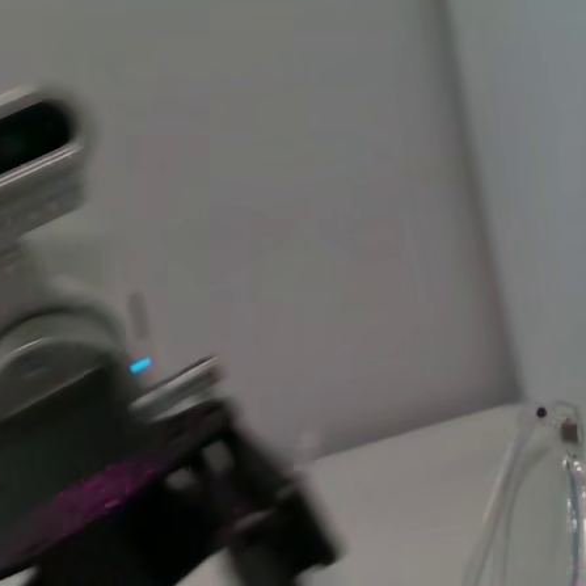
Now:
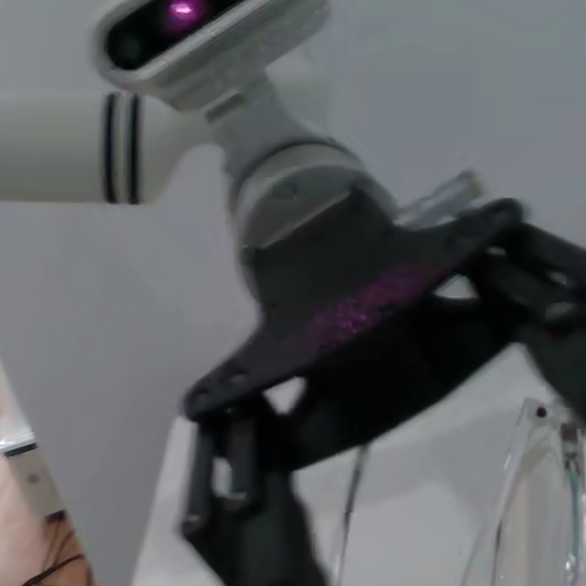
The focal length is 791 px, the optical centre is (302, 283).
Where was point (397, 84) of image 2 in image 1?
[198, 246]
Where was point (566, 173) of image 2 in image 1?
[354, 339]
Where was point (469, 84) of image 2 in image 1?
[267, 251]
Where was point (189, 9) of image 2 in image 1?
out of view
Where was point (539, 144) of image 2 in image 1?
[329, 311]
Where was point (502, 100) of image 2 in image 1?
[296, 268]
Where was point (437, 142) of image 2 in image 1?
[235, 303]
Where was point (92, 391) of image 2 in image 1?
out of view
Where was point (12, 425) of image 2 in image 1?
out of view
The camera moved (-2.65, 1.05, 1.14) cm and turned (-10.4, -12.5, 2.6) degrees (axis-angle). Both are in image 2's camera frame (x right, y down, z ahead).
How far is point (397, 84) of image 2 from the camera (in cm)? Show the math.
Match in image 1: (198, 246)
Lens distortion: small
Without the rotation = (198, 246) rotated by (10.4, 12.5, -2.6) degrees = (366, 100)
Shift in x = 366 - 397 = -31 px
Pixels from centre = 366 - 302 = 64 px
Depth = (focal length * move right - pixels from centre * move ahead) / shift = (791 * (-2.65) - 64 * 1.14) / (-31) = (-2096.15 - 72.96) / (-31) = -2169.11 / (-31) = 70.0 cm
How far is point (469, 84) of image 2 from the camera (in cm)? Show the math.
Match in image 1: (267, 251)
Lens distortion: small
Without the rotation = (267, 251) rotated by (10.4, 12.5, -2.6) degrees = (438, 100)
Shift in x = 438 - 469 = -31 px
Pixels from centre = 438 - 302 = 136 px
Depth = (focal length * move right - pixels from centre * move ahead) / shift = (791 * (-2.65) - 136 * 1.14) / (-31) = (-2096.15 - 155.04) / (-31) = -2251.19 / (-31) = 72.6 cm
